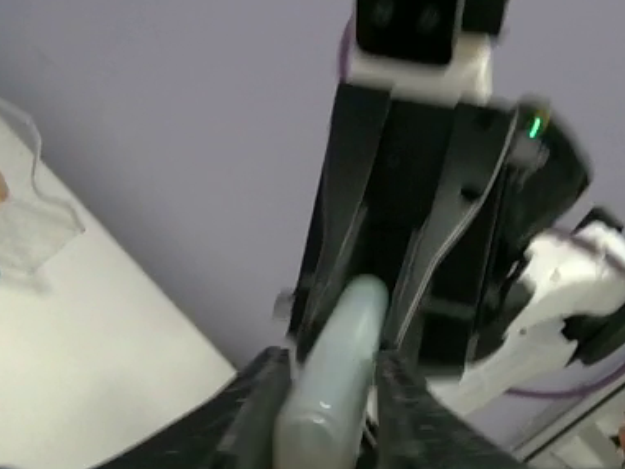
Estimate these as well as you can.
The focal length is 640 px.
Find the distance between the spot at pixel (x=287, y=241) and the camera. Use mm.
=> 818 mm.
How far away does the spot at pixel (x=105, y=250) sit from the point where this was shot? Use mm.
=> Looks like 736 mm.
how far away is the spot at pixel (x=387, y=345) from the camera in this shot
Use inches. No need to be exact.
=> It's 6 in away.
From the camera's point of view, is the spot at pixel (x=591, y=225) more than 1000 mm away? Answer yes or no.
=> No.
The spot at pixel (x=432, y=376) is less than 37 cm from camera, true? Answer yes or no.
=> Yes.
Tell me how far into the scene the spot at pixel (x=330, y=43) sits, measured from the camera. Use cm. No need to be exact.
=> 78 cm from the camera.
